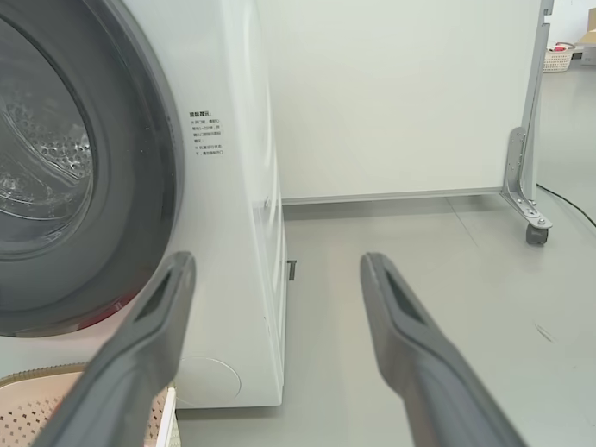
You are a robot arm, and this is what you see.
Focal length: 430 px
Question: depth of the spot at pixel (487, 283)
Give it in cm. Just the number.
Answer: 90.7

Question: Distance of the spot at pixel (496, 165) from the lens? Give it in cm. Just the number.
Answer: 111.6

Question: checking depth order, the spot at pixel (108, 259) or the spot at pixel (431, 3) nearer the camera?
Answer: spot at pixel (108, 259)

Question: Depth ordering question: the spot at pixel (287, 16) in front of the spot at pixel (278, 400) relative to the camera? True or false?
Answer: False

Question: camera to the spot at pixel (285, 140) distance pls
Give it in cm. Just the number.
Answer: 110.3

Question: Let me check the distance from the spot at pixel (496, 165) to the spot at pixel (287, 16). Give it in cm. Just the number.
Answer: 62.4

